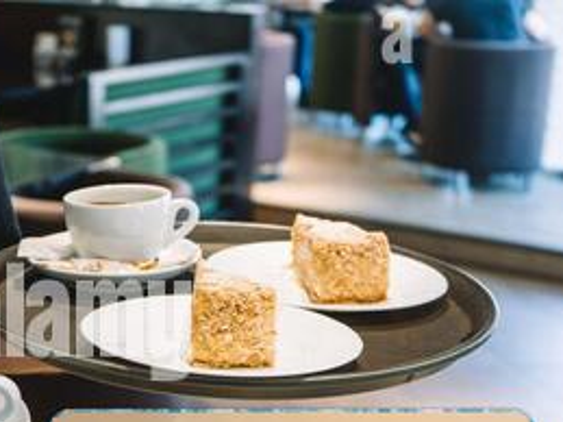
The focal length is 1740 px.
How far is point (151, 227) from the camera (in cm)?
137.3
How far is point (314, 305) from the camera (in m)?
1.319
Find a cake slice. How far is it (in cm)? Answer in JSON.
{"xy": [231, 323], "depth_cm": 122.4}
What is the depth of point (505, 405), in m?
1.232
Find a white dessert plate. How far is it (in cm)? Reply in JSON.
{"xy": [172, 333], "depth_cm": 126.4}
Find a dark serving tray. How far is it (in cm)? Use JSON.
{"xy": [368, 373], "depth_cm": 118.9}
